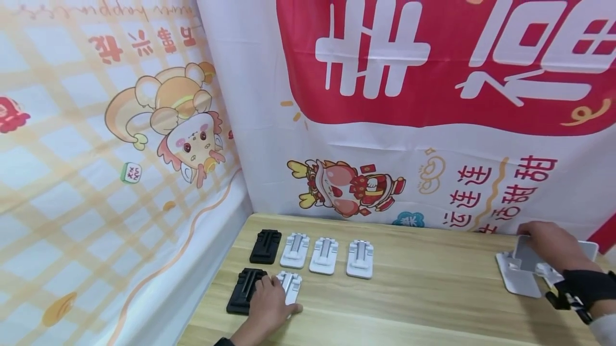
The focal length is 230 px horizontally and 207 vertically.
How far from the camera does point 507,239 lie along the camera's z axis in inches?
26.09

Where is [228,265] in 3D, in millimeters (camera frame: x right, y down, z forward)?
(-232, 284, 635)

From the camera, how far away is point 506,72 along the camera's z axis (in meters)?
0.450

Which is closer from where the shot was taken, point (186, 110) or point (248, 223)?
point (186, 110)

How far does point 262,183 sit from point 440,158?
52.3 centimetres

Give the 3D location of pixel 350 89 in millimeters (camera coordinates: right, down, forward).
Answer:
(81, -199, 499)

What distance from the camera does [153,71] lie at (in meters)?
0.427

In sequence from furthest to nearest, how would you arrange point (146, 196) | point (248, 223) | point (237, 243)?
point (248, 223), point (237, 243), point (146, 196)

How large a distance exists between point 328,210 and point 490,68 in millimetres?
583

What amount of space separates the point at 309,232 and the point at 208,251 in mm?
298

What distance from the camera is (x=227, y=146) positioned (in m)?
0.714

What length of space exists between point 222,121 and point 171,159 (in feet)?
0.696

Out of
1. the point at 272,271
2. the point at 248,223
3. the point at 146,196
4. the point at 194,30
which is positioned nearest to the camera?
the point at 146,196

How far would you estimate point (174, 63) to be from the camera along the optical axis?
0.473m

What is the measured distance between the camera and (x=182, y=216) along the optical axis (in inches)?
21.84

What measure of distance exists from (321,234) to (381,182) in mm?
257

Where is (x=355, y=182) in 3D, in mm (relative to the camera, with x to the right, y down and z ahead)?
(120, 32, 649)

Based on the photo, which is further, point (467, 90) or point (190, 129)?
point (190, 129)

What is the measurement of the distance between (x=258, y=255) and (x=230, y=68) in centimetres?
54.0

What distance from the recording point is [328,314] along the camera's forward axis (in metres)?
0.519

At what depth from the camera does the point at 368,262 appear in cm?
61.3

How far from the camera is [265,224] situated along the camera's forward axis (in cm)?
76.1

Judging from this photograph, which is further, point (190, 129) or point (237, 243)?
point (237, 243)
